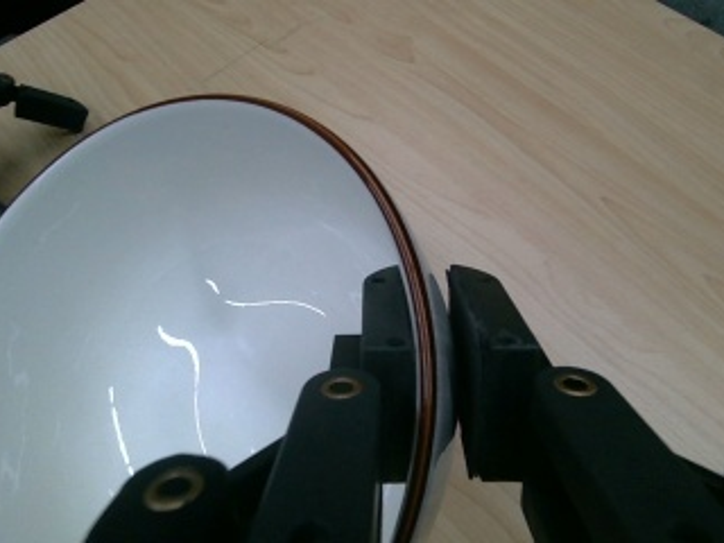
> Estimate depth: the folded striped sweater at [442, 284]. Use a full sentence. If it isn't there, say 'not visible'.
not visible
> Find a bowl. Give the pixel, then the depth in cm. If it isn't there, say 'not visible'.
[166, 340], 17.7 cm
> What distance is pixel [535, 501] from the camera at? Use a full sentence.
Pixel [535, 501] is at a depth of 7.0 cm.
